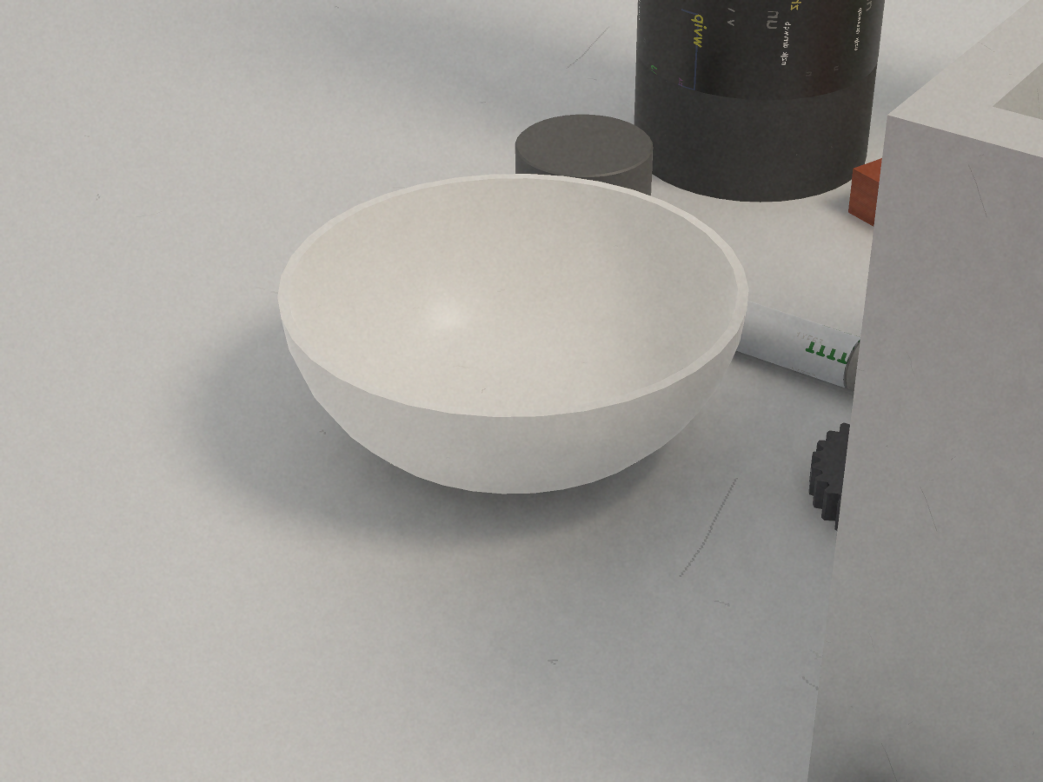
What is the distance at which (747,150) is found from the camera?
2.087 ft

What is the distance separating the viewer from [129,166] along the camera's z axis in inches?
26.49

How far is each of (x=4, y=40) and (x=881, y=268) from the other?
0.538m

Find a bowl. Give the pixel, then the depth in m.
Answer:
(513, 327), 0.561 m

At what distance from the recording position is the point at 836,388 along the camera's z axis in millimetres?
549

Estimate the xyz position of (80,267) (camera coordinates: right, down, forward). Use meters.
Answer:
(-0.150, -0.042, 0.611)

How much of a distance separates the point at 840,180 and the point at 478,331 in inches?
6.72

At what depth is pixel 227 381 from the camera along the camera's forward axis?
1.816ft

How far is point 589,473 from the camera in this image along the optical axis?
0.476 meters

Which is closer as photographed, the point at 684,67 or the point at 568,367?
the point at 568,367

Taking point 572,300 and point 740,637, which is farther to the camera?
point 572,300

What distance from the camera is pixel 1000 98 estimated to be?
1.060ft

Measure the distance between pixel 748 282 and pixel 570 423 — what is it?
0.544ft

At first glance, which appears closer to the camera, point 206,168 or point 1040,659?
point 1040,659

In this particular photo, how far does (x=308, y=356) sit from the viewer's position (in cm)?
47.4

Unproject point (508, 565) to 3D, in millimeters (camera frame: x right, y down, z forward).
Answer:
(-4, 46, 481)

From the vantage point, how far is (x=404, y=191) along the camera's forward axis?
54.9cm

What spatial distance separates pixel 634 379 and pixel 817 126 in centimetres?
14.8
